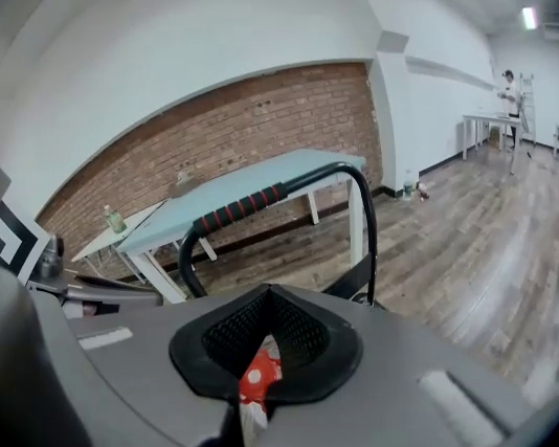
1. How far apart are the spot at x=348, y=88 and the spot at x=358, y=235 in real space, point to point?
132.3 cm.
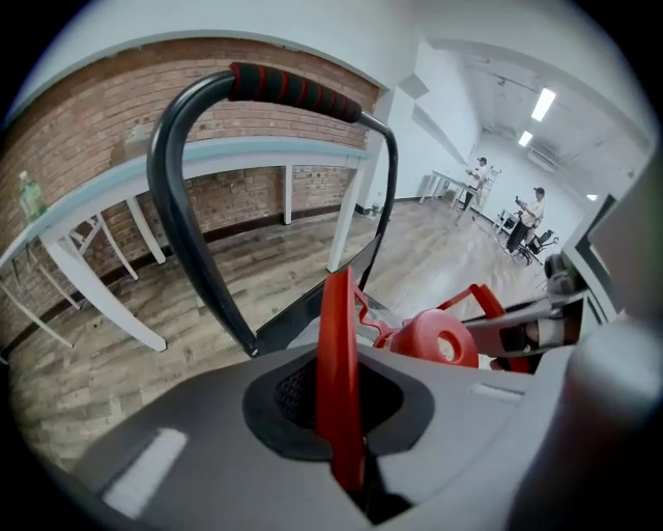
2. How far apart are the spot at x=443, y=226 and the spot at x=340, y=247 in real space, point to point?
230.2 cm.
